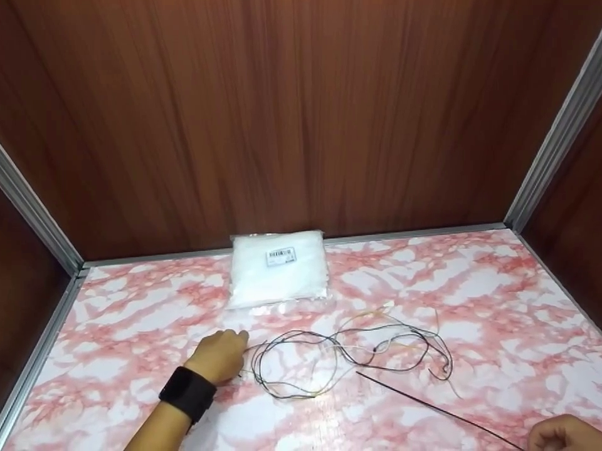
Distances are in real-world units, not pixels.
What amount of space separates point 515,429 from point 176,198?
0.792 metres

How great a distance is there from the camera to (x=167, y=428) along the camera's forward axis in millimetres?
444

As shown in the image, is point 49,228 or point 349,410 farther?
point 49,228

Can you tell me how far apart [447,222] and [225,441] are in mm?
761

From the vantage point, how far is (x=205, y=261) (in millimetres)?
837

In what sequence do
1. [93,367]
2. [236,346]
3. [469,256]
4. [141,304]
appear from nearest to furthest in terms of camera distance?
[236,346] < [93,367] < [141,304] < [469,256]

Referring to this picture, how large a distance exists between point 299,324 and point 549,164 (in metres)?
0.691

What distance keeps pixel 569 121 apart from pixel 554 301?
0.383 m

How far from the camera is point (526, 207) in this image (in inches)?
34.93

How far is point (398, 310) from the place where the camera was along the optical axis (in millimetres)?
715

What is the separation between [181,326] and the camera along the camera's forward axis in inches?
27.56

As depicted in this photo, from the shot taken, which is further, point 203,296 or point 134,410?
point 203,296

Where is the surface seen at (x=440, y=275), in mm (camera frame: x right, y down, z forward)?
(324, 117, 785)

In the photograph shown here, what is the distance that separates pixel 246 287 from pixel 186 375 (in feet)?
0.888

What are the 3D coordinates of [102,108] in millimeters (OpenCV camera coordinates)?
(-385, -227, 625)

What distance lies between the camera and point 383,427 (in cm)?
55.0

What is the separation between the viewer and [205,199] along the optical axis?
0.794m

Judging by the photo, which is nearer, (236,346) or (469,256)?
(236,346)

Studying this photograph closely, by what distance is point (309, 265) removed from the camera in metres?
0.768

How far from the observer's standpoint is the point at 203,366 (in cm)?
50.5

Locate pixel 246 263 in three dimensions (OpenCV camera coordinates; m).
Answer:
(-0.131, 0.091, 0.780)

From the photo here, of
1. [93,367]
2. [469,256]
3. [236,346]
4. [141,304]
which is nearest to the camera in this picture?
[236,346]

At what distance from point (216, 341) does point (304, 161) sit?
426mm
